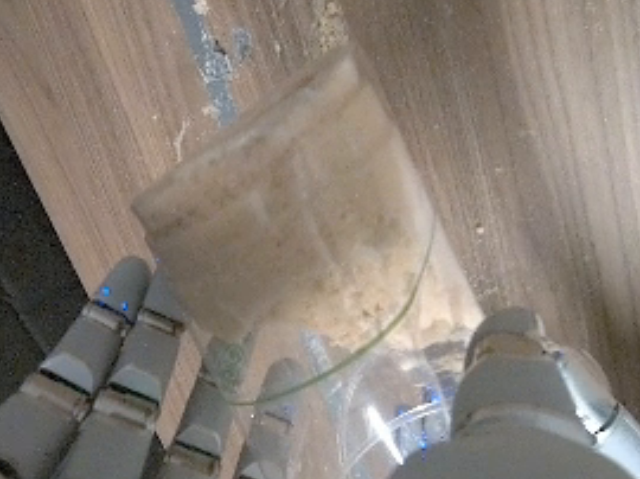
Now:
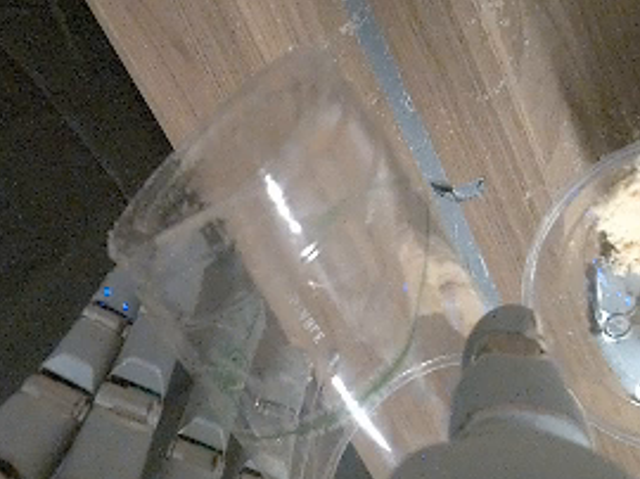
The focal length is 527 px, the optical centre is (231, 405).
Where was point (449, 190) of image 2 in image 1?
hidden
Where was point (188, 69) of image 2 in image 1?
[54, 114]
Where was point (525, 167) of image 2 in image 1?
hidden
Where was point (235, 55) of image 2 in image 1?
[102, 111]
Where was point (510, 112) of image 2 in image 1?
hidden
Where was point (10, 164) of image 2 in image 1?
out of view
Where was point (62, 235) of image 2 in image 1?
out of view
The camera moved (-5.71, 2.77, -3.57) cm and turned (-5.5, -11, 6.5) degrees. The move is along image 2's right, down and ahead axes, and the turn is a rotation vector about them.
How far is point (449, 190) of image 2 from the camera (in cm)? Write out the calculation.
Same point in image 1: hidden, so can't triangulate
Depth ≈ 42.6 cm
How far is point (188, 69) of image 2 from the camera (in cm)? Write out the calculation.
Same point in image 1: (54, 114)
Lens distortion: small, but non-square pixels can throw off triangulation
Depth ≈ 52.0 cm
